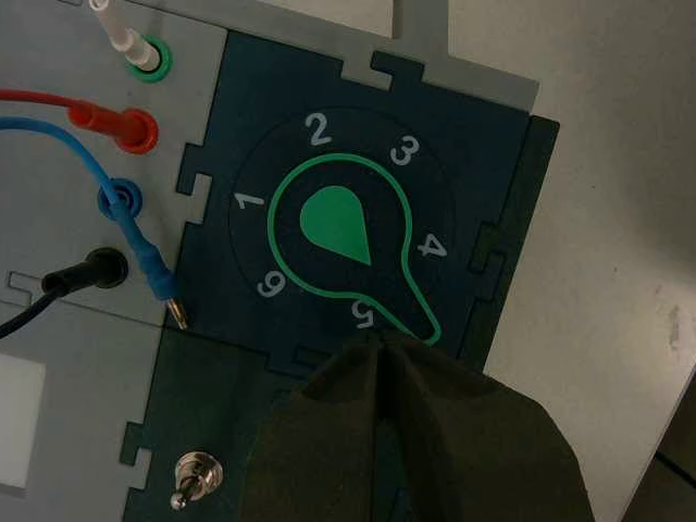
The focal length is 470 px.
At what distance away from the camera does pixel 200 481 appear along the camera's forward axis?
162 mm

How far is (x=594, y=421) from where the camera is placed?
25.8cm

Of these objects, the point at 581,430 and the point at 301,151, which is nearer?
the point at 301,151

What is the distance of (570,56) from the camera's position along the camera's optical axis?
0.755 ft

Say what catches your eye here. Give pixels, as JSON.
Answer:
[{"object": "knob", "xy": [338, 223]}]

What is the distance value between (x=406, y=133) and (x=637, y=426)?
223 mm

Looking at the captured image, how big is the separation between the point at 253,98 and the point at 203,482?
0.428 feet

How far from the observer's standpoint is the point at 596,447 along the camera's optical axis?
0.260 m

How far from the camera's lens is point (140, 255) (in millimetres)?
134

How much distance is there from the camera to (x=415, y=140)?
0.492ft

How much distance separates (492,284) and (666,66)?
0.169 meters

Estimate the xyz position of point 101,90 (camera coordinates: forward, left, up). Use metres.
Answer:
(0.148, 0.078, 0.054)

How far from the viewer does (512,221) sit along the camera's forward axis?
0.504 ft

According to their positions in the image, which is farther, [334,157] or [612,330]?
[612,330]

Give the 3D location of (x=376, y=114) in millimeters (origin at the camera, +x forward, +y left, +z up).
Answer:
(149, -9, 46)

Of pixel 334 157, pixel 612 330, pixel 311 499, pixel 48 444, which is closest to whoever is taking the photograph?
pixel 311 499

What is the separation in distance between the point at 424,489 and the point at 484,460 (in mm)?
35

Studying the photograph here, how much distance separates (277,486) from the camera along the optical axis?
70 millimetres
